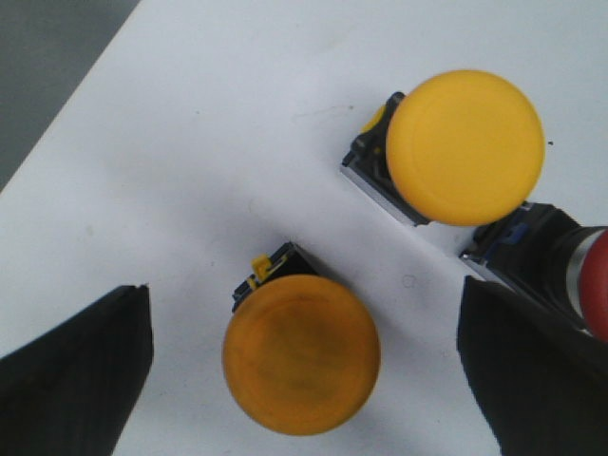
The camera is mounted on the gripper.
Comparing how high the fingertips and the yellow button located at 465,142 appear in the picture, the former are lower.
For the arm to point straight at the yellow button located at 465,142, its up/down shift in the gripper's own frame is 4.7 cm up.
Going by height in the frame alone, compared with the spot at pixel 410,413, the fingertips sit higher.
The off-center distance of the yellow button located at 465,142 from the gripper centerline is 4.0 cm to the right.
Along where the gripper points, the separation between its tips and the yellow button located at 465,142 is 1.4 cm.
